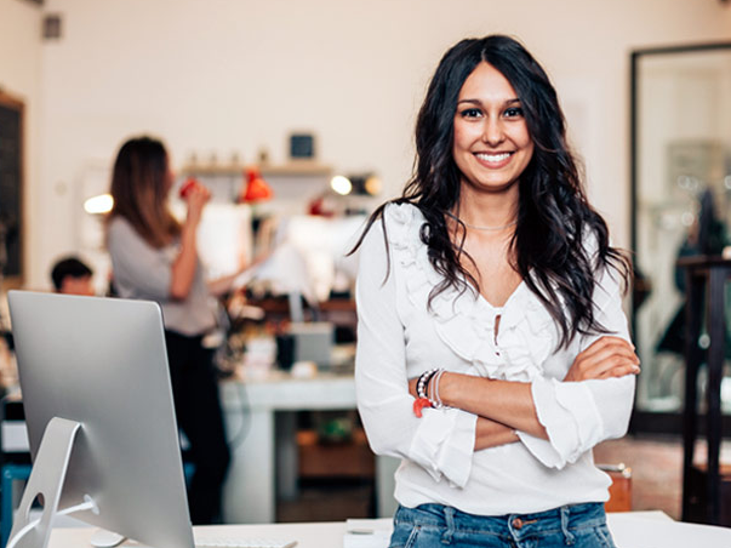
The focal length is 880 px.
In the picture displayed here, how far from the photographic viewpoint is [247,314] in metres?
4.92

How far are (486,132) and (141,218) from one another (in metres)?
1.82

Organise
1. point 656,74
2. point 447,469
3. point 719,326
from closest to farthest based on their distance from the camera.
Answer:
point 447,469, point 719,326, point 656,74

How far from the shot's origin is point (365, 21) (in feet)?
22.9

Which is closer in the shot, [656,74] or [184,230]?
[184,230]

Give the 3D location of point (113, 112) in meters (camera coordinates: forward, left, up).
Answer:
(7.11, 2.02, 1.30)

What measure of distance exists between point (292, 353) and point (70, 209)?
3.96 meters

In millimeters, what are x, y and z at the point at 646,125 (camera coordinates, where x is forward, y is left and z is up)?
(6114, -1973, 1042)

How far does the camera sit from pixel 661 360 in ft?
19.6

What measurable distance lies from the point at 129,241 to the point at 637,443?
12.6 feet

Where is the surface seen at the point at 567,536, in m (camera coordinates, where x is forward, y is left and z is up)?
(1.32, -0.31, -0.40)

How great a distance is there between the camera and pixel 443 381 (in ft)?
4.68

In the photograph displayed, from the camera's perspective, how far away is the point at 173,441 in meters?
1.28

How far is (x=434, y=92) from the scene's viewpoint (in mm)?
1544

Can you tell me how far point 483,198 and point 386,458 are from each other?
189 cm

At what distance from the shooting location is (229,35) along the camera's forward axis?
7.07m

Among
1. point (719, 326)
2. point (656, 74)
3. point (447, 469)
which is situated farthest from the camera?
point (656, 74)

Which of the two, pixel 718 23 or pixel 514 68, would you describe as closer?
pixel 514 68

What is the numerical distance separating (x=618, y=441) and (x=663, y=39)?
10.1ft

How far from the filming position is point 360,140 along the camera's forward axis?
275 inches

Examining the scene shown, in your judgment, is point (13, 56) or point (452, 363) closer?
point (452, 363)

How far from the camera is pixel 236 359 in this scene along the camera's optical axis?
4.04 m

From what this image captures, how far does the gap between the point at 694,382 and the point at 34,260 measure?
18.2ft
